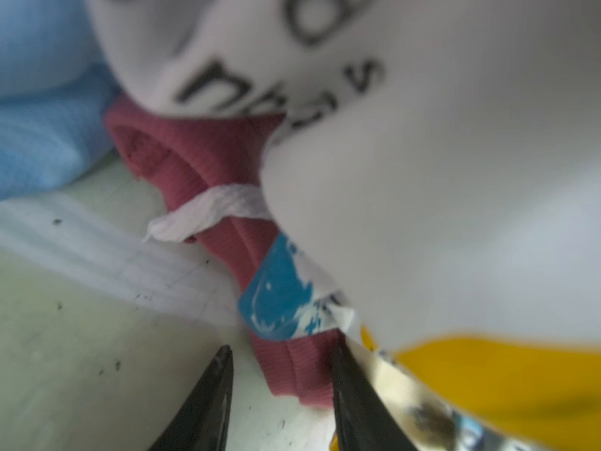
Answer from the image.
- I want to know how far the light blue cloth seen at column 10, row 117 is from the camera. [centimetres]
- approximately 4.8 centimetres
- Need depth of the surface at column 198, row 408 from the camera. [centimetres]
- approximately 6.5 centimetres
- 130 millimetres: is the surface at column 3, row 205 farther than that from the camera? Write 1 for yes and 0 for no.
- 0
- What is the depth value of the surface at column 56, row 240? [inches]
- approximately 2.7 inches
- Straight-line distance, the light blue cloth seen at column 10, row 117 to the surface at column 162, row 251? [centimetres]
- approximately 5.0 centimetres
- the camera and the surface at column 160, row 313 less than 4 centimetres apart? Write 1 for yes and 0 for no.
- 0
